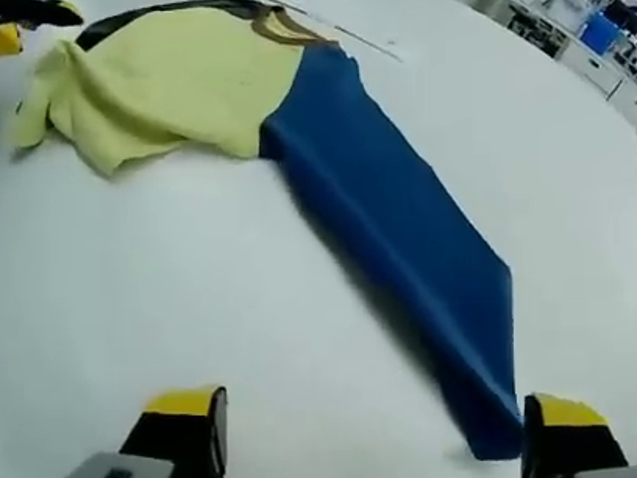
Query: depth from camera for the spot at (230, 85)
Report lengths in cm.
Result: Close to 27.9 centimeters.
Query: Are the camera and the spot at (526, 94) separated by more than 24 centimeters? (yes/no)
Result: Yes.
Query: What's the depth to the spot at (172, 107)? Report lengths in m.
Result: It's 0.251 meters away.
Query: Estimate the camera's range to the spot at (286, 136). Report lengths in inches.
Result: About 9.3 inches from the camera.
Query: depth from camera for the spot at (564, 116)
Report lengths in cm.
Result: 41.4 centimeters from the camera.
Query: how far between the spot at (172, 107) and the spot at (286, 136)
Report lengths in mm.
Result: Just about 112 millimeters.
